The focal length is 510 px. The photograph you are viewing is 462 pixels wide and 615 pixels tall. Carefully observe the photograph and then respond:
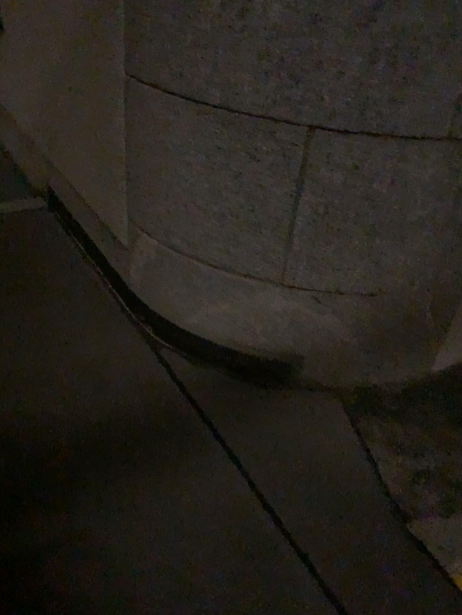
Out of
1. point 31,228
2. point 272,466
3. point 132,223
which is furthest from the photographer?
point 31,228

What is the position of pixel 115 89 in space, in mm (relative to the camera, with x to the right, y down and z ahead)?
(-389, -722, 1731)

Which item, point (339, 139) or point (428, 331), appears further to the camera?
point (428, 331)

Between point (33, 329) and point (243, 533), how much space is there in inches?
45.5

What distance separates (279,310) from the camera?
1.73 meters

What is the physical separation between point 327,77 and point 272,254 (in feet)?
1.78

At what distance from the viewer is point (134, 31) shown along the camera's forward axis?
5.02ft

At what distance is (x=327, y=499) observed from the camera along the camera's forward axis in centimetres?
153

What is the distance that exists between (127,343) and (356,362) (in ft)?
2.90

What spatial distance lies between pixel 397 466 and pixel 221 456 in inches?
22.7

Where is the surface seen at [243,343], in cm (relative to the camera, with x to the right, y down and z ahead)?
(5, 16, 185)

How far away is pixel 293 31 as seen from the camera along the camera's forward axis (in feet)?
4.09

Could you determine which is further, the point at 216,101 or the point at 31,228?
the point at 31,228

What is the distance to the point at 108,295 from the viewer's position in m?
2.27

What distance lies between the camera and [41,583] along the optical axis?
1.27m

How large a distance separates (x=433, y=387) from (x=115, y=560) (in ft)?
4.34

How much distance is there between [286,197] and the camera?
1.49 m

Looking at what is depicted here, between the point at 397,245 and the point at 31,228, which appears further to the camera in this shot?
the point at 31,228

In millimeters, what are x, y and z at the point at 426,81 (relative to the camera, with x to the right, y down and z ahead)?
(490, -549, 1273)

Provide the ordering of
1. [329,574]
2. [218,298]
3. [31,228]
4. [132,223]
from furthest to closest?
[31,228]
[132,223]
[218,298]
[329,574]

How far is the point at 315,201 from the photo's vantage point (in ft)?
4.86

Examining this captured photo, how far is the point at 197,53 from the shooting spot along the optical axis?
4.54 feet

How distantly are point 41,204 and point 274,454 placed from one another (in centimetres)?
201
